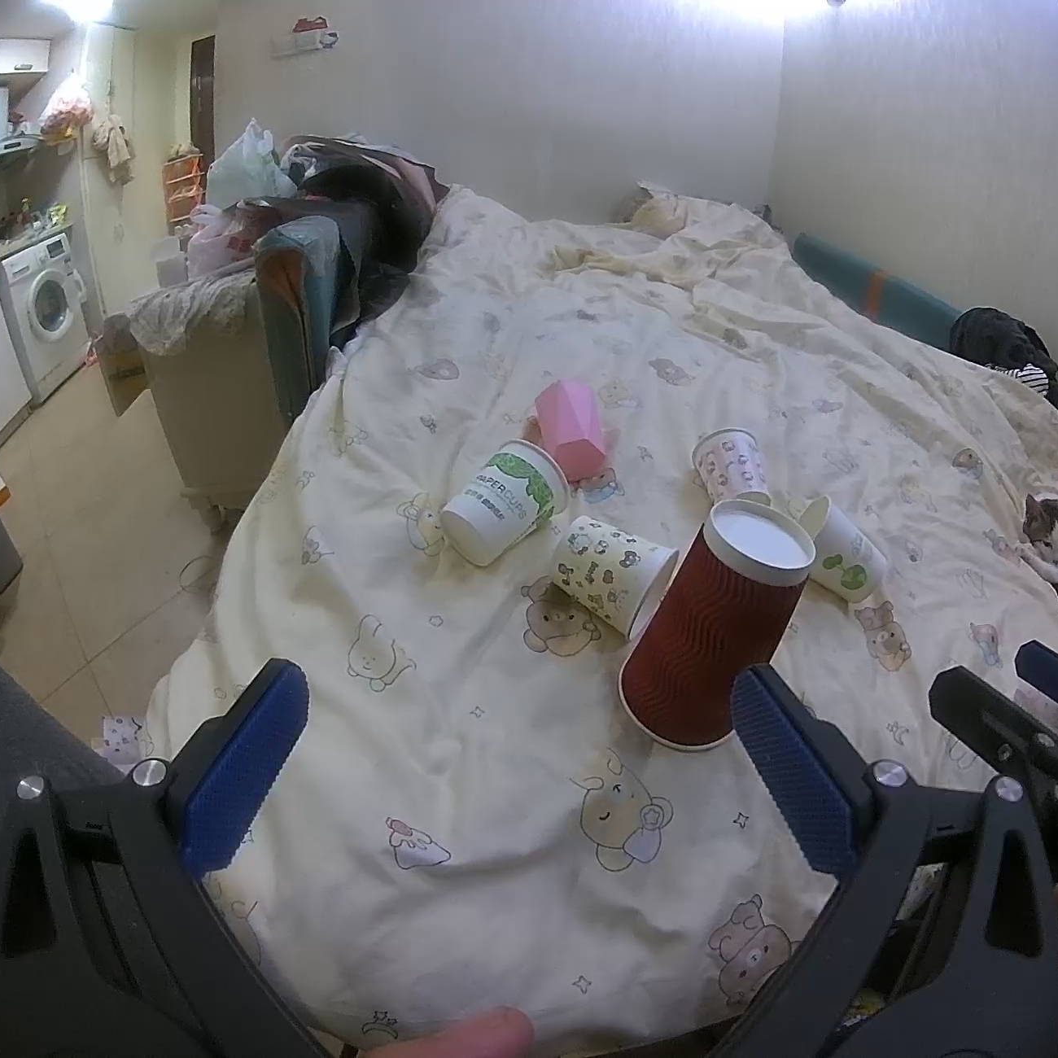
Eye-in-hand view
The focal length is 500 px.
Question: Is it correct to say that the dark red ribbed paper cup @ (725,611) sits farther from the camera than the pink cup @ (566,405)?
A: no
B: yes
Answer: A

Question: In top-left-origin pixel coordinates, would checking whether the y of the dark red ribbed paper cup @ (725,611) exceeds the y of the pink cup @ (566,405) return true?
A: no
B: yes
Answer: B

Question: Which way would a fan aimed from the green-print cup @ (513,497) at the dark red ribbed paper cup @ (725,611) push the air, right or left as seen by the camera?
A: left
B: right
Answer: B

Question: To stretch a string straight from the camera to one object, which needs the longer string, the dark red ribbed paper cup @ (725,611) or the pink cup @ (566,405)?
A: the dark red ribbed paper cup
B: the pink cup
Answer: B

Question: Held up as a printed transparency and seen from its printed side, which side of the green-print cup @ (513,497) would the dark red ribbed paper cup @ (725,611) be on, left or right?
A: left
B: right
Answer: B

